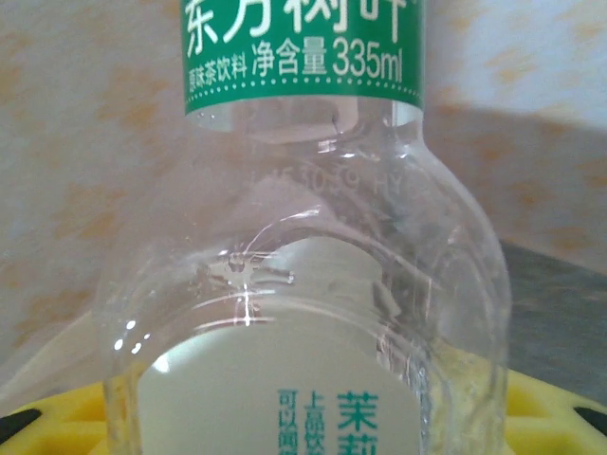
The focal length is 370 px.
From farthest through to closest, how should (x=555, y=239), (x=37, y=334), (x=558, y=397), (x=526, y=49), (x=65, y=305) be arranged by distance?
(x=555, y=239) > (x=526, y=49) > (x=65, y=305) > (x=37, y=334) > (x=558, y=397)

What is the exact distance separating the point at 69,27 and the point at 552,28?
49.7 centimetres

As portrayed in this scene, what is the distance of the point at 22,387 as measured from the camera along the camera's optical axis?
9.55 inches

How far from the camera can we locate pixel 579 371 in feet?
1.544

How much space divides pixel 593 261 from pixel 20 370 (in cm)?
72.0

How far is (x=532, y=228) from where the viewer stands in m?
0.606

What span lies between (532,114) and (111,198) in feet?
1.733

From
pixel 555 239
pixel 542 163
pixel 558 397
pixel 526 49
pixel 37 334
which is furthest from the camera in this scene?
pixel 555 239

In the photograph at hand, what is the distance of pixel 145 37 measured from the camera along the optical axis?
276 millimetres

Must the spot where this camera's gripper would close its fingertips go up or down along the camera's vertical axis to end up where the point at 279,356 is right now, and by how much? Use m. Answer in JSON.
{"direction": "up", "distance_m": 0.021}

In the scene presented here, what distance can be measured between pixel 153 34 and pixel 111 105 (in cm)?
6.3

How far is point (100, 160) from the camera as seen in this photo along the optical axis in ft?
0.931

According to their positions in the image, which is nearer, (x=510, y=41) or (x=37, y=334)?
(x=37, y=334)

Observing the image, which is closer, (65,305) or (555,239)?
(65,305)

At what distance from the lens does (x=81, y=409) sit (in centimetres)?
6.6

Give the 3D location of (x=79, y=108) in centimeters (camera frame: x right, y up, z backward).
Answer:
(-15.4, 8.4, -25.9)

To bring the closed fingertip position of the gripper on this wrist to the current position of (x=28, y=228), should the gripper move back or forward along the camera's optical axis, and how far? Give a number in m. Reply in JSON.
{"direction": "forward", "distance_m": 0.169}

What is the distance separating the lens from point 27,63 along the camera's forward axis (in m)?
0.228

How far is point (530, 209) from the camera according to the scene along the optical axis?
0.589 m

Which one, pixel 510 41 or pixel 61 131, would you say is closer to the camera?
pixel 61 131

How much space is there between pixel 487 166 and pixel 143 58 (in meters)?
0.522

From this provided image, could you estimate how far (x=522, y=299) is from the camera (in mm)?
554

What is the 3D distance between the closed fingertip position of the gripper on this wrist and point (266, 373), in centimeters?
5.9

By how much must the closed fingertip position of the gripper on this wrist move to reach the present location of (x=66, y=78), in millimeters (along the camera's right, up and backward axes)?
(-156, 135, -153)

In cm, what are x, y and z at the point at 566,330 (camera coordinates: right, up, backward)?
(37.0, -14.1, -51.0)

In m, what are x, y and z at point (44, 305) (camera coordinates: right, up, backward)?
(-0.201, -0.061, -0.291)

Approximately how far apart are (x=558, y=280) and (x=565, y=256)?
0.054 m
